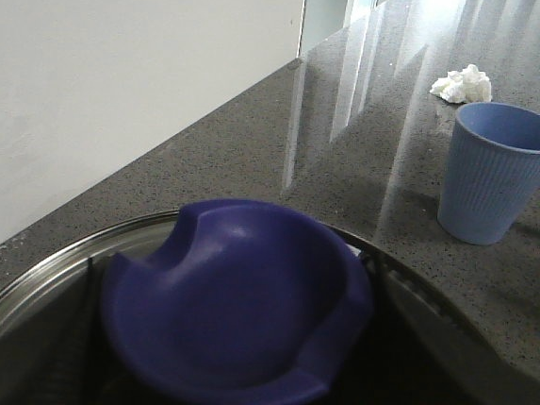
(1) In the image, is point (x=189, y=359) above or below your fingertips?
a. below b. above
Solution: a. below
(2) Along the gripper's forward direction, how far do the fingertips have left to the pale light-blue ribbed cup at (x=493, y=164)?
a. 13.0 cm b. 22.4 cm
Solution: b. 22.4 cm
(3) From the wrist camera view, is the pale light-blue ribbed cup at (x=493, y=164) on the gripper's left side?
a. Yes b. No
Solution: b. No
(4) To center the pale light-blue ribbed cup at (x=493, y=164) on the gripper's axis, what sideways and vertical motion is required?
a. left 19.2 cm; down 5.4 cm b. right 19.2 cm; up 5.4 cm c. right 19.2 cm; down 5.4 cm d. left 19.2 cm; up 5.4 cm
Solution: c. right 19.2 cm; down 5.4 cm
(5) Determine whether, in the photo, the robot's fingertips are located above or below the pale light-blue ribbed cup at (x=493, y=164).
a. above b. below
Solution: b. below
